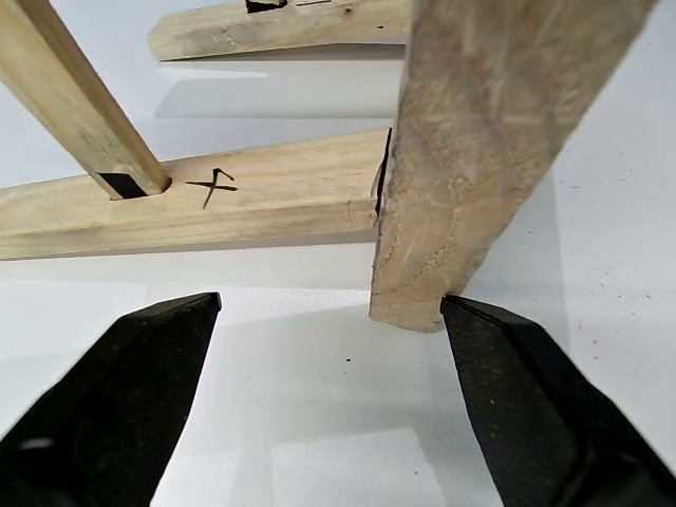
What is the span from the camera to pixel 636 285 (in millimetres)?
119

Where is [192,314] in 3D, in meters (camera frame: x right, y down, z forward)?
(-0.038, 0.010, 0.083)

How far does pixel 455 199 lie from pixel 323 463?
9.2cm

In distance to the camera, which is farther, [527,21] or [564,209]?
[564,209]

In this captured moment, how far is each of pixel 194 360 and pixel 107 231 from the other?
8.9 cm

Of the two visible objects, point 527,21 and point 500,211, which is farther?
point 500,211

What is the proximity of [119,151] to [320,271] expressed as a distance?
0.279ft

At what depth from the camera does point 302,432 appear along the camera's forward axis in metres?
0.111

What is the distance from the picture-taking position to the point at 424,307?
0.351 ft

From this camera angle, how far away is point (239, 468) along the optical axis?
10.9 cm

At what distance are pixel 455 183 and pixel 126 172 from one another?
120 mm

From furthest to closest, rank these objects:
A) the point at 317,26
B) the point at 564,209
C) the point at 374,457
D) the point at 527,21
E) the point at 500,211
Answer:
1. the point at 317,26
2. the point at 564,209
3. the point at 374,457
4. the point at 500,211
5. the point at 527,21

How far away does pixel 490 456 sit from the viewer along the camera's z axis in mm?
70

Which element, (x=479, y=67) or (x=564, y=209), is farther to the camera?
(x=564, y=209)

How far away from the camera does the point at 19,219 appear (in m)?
0.148

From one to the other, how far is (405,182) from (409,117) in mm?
12

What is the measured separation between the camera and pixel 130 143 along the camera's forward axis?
0.372ft

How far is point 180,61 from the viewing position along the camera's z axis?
10.16 inches

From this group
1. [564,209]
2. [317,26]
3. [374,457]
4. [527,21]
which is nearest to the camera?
[527,21]

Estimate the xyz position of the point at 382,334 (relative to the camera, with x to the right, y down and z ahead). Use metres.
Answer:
(0.017, 0.022, 0.123)

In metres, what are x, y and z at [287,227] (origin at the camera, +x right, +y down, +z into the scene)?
(-0.019, -0.019, 0.121)

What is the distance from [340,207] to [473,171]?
5.3 centimetres

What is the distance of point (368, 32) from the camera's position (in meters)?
0.197
